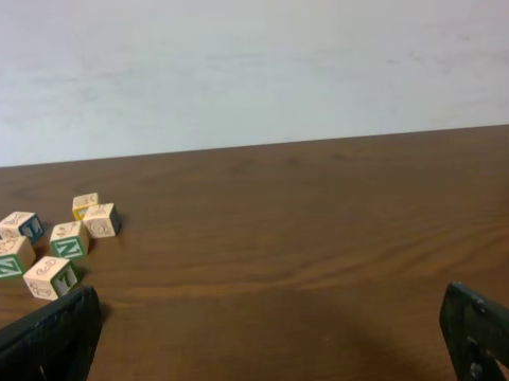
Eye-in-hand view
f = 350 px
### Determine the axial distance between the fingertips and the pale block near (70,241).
Roughly 9.3 in ahead of the tips.

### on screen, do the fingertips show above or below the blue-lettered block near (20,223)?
In the photo, the fingertips are below the blue-lettered block near (20,223).

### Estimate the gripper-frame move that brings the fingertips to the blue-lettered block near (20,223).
Go 11.0 in to the left, 5.0 in down and 10.4 in forward.

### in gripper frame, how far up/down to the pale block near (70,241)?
For the arm to point straight at the pale block near (70,241), its up/down shift in the end effector's frame is 5.2 in down.

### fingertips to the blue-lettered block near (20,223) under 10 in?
No

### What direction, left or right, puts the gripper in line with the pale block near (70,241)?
It's left for the pale block near (70,241).

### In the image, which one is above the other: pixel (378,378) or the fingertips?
The fingertips appear above pixel (378,378) in the image.

